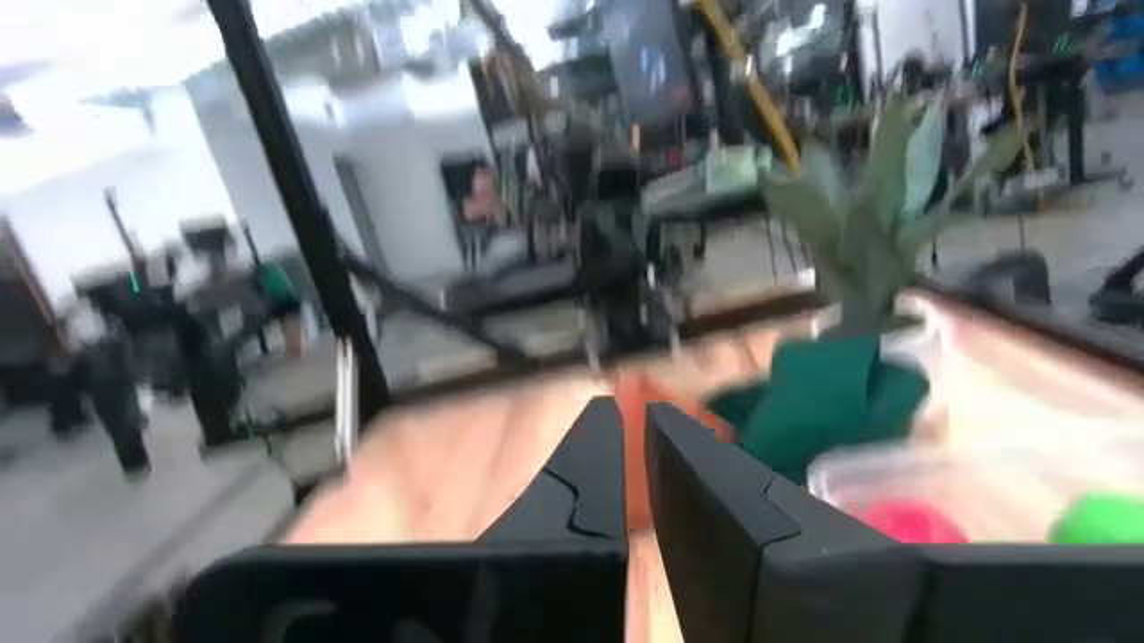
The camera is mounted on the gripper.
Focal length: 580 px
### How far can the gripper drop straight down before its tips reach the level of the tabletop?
0.220 m

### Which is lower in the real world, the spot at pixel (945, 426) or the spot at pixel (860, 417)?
the spot at pixel (945, 426)

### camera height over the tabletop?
0.270 m

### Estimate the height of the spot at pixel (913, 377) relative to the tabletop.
0.071 m

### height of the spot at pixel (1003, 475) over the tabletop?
0.054 m

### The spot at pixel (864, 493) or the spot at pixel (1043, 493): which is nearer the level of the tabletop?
the spot at pixel (1043, 493)

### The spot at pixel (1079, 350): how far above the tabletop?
0.000 m

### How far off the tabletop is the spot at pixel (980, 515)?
0.023 m

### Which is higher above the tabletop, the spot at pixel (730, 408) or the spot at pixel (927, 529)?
the spot at pixel (927, 529)

